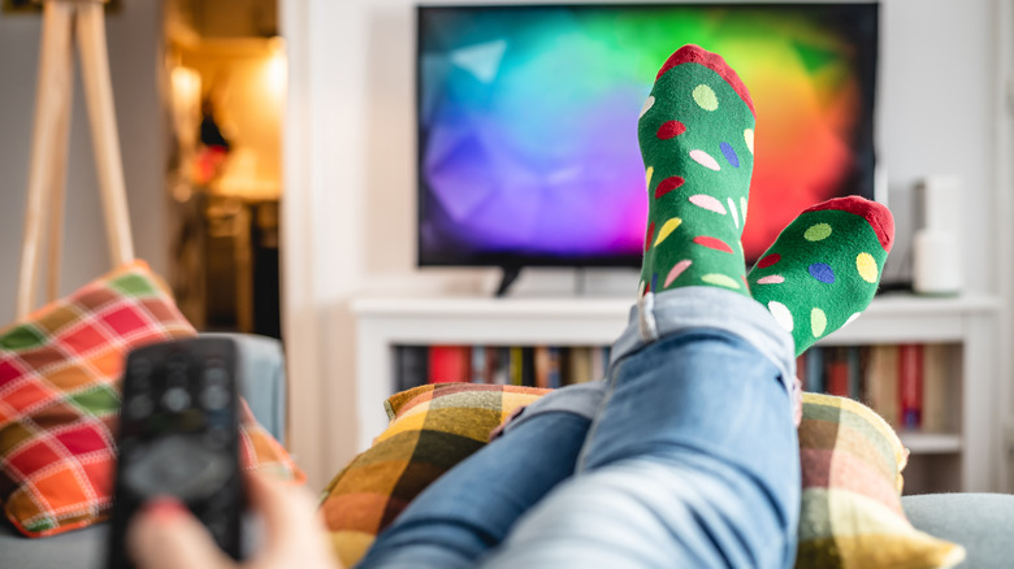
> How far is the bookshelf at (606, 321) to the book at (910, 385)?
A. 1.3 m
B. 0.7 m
B
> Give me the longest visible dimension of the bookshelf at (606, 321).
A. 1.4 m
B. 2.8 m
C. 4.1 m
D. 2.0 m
A
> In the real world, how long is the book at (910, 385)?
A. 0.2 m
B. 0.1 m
A
